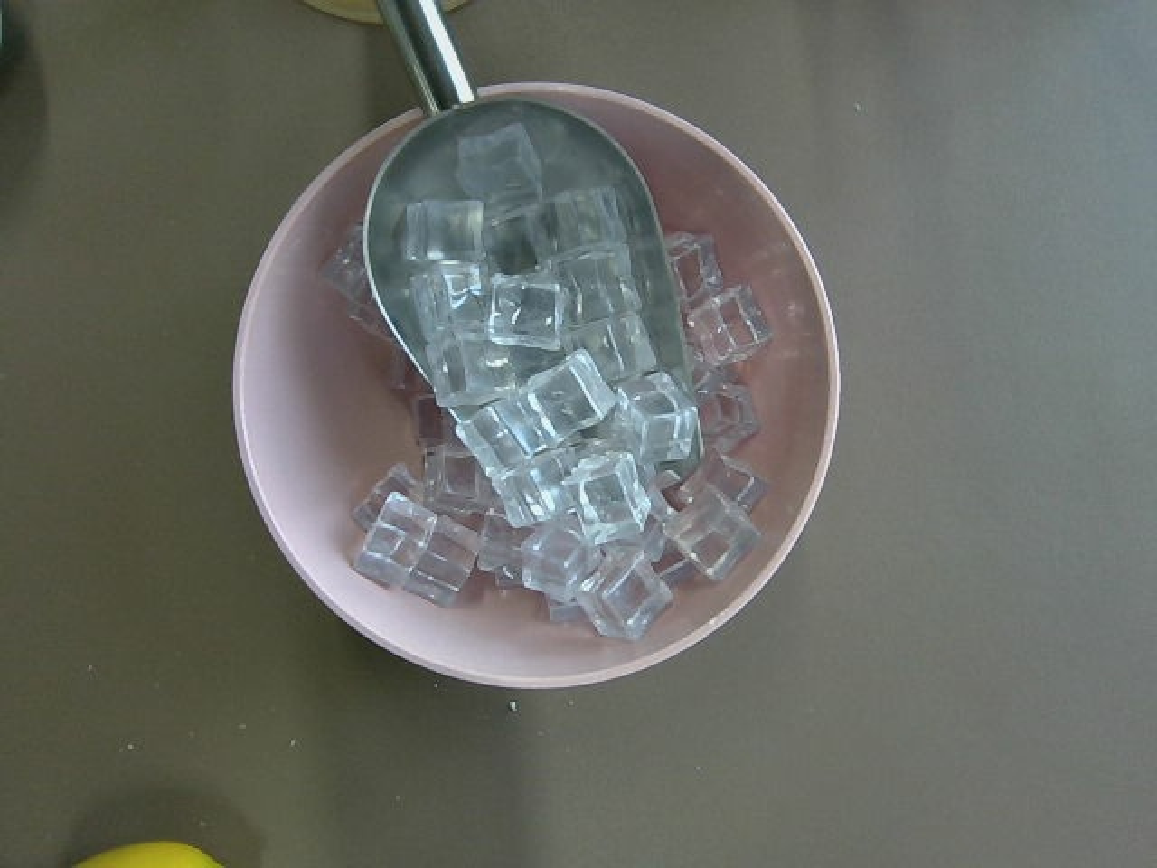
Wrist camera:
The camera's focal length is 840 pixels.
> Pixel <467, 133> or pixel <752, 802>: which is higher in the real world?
The one that's higher is pixel <467, 133>.
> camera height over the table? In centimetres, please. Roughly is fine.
The lens's height over the table is 37 cm.
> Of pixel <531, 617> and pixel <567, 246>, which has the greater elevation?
The one that's higher is pixel <567, 246>.
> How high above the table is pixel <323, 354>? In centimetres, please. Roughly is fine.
Pixel <323, 354> is 6 cm above the table.
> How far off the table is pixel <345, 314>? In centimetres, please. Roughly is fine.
Measured up from the table, pixel <345, 314> is at 5 cm.
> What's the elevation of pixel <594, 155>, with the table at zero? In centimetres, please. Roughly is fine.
Relative to the table, the height of pixel <594, 155> is 10 cm.
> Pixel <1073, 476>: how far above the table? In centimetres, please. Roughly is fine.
Relative to the table, the height of pixel <1073, 476> is 0 cm.
